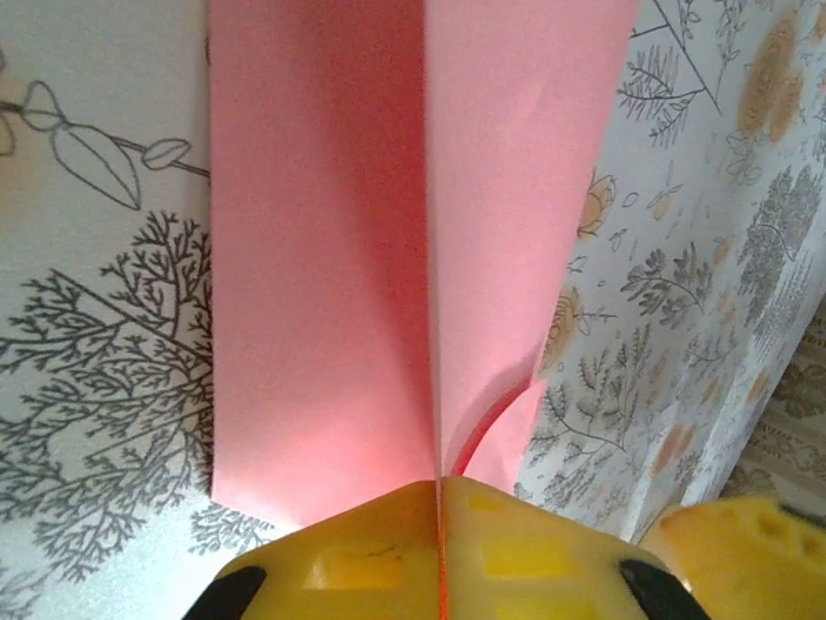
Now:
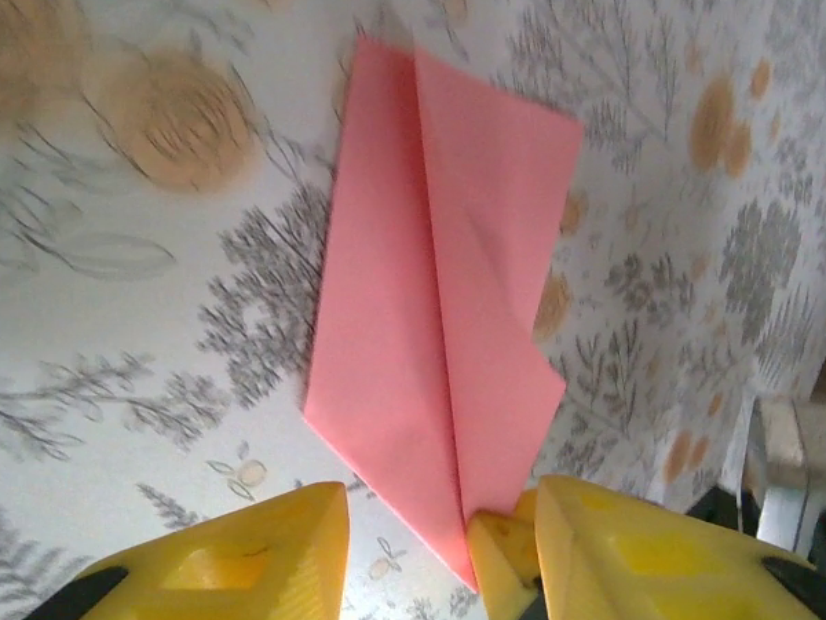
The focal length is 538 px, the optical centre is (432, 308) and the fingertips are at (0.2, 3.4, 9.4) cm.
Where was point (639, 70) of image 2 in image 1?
[702, 1]
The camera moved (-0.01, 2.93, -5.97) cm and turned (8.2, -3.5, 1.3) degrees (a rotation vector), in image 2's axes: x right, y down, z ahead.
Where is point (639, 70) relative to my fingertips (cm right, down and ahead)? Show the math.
Match in image 1: (702, 1)
Lens distortion: small
Corrected for the turn = (702, 1) rotated by (-8.2, 3.5, -1.3) degrees = (718, 82)
Parallax in x = 718 − 639 = 79 px
Pixels from centre = 718 − 432 = 286 px
Depth = (focal length × move right − pixels from centre × move ahead) / parallax = (538 × (-0.01) − 286 × (-5.97)) / 79 = (-5.38 − (-1707.42)) / 79 = 1702.04 / 79 = 21.5 cm
Right of the camera = (x − centre x) × depth / focal length = (639 − 432) × 21.5 / 538 = 8.3 cm
Down from the camera = (y − centre y) × depth / focal length = (70 − 308) × 21.5 / 538 = -9.5 cm
Offset = (right, down, depth) − fingertips = (8.3, -9.5, 21.5) − (0.2, 3.4, 9.4) = (8.1, -12.9, 12.1) cm
Between the fingers? no
